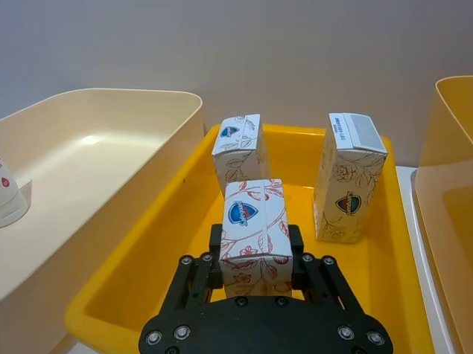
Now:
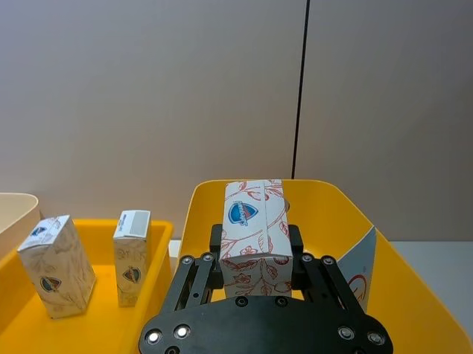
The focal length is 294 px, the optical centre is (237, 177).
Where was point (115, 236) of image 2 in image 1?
[339, 147]
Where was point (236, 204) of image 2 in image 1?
moved
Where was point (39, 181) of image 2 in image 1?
[200, 77]
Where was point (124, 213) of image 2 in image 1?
[332, 116]
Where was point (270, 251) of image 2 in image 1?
moved
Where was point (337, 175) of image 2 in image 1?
out of view
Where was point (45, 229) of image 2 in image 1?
[237, 129]
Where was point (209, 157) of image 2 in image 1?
[452, 37]
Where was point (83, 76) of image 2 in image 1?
out of view
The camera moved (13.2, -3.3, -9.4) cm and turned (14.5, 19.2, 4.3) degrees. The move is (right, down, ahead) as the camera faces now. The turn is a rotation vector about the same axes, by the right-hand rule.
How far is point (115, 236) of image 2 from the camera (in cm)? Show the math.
Match in image 1: (339, 147)
Lens distortion: small
Corrected for the turn = (339, 147) rotated by (-14.5, -19.2, -4.3) degrees = (237, 218)
Shift in x = 237 − 115 = 122 px
Pixels from centre = 237 − 237 = 0 px
Depth = (focal length × move right − pixels from centre × move ahead) ÷ shift = (294 × 13.2 − 0 × (-9.4)) ÷ 122 = (3880.8 − 0) ÷ 122 = 3880.8 ÷ 122 = 31.8 cm
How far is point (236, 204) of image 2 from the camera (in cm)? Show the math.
Match in image 1: it moved, so can't triangulate
Estimated depth ≈ 16.2 cm
